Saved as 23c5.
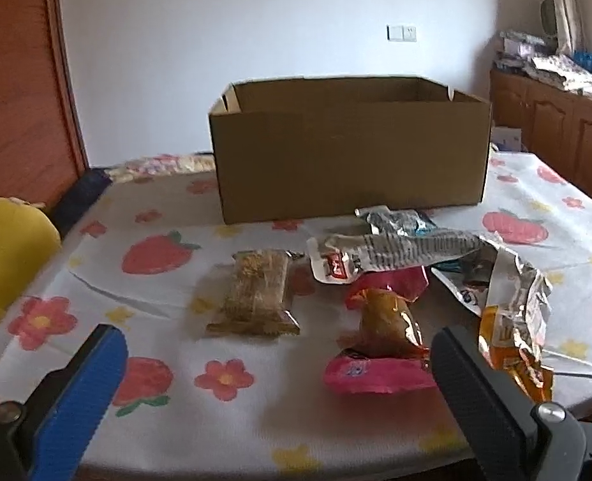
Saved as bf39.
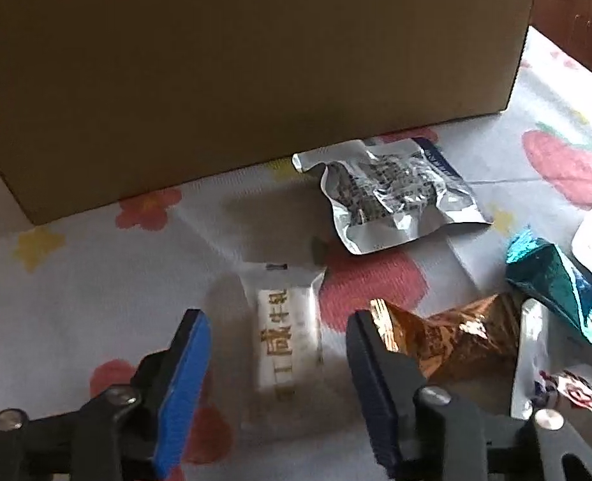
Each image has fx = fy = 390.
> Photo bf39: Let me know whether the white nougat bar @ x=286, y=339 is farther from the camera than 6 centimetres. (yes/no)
yes
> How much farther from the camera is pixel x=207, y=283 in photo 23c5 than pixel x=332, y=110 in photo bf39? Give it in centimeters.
14.0 centimetres
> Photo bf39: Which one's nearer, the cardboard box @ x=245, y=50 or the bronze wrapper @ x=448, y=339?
the bronze wrapper
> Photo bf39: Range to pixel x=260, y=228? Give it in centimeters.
17.2 centimetres
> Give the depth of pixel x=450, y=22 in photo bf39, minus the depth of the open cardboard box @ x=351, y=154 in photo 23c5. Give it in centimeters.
-22.4 centimetres
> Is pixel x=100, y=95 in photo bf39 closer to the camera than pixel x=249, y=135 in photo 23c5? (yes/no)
yes
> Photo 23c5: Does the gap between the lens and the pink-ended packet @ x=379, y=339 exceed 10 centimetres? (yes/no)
yes
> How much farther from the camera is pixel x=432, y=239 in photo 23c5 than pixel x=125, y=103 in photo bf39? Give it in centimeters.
16.6 centimetres
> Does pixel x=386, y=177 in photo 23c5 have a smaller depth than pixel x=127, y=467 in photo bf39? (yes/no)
no
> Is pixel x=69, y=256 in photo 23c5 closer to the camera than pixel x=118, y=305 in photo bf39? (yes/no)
no
